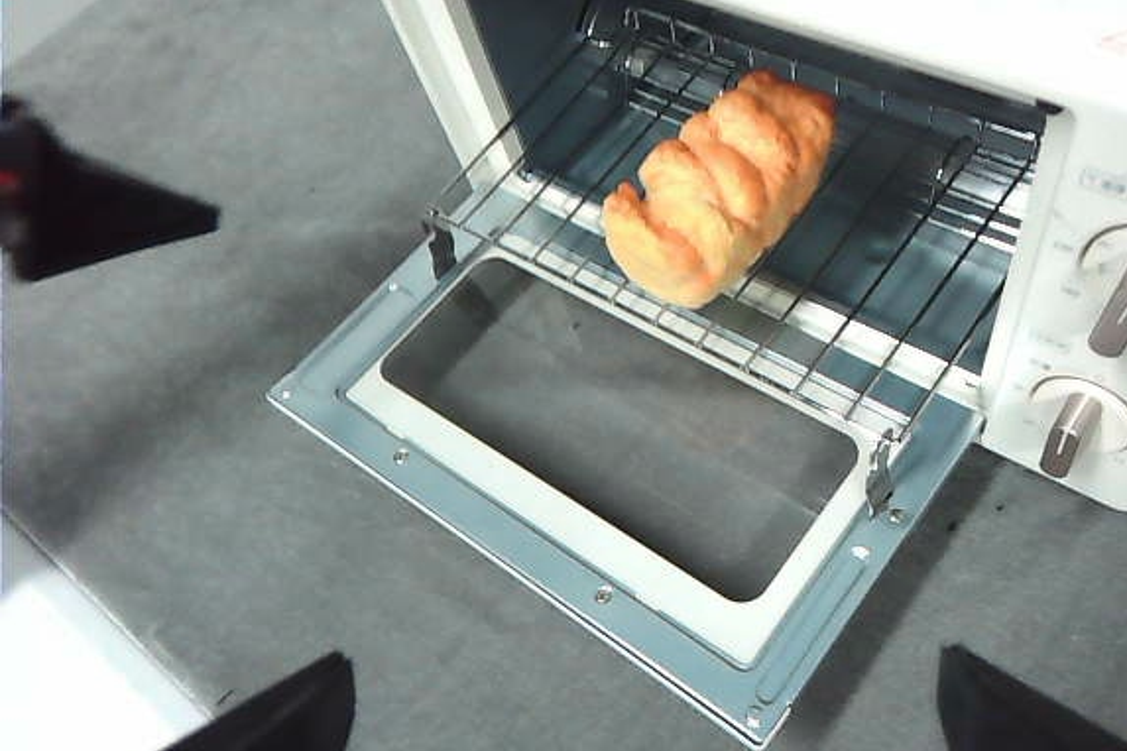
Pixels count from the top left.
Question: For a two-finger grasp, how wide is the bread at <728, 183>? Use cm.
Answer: 5.7 cm

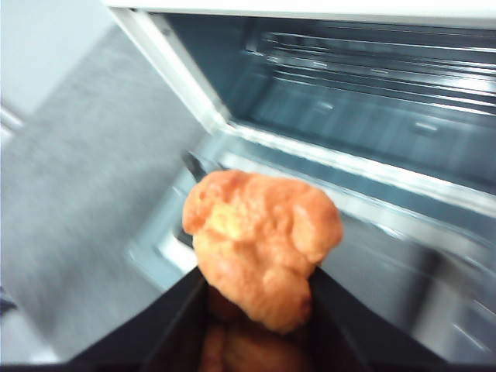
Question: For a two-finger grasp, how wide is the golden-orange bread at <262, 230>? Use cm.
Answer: 4.2 cm

